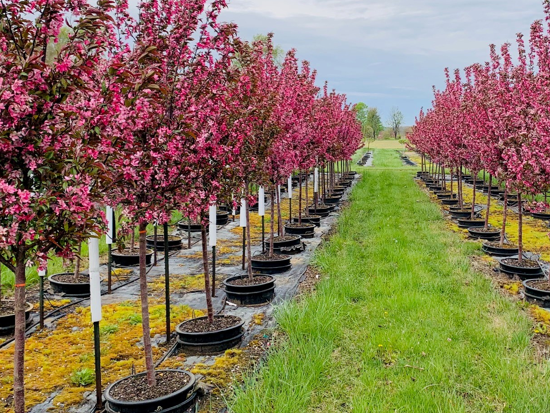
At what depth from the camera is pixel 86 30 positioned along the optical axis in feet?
9.99

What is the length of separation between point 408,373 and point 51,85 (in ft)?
12.8

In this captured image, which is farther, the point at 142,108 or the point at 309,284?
the point at 309,284

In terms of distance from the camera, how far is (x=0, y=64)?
2833mm

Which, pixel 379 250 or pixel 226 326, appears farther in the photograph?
pixel 379 250

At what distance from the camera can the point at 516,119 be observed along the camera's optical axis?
7.63 metres

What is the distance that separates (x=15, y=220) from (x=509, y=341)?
15.7ft

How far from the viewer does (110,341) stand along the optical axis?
20.0ft

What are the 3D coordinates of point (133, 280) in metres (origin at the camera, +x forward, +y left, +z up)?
(8.69, 2.26, -1.20)

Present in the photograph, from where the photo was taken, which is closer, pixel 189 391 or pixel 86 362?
pixel 189 391

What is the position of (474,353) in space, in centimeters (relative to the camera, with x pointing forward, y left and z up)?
(520, -211, -155)

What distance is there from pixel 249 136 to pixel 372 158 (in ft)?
141

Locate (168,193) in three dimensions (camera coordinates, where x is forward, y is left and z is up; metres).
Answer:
(4.76, 0.94, 0.12)

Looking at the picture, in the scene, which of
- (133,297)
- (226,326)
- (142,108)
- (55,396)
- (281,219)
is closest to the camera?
(142,108)

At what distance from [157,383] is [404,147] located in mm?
64242

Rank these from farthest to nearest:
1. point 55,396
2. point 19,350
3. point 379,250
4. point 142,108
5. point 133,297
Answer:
point 379,250
point 133,297
point 55,396
point 142,108
point 19,350

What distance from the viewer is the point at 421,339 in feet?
18.2

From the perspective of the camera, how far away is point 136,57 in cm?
363

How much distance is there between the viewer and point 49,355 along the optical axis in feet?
18.9

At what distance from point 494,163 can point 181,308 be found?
5982 mm

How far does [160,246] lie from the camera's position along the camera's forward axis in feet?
36.0

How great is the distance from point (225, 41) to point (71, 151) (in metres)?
2.65

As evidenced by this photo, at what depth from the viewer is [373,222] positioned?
1292cm
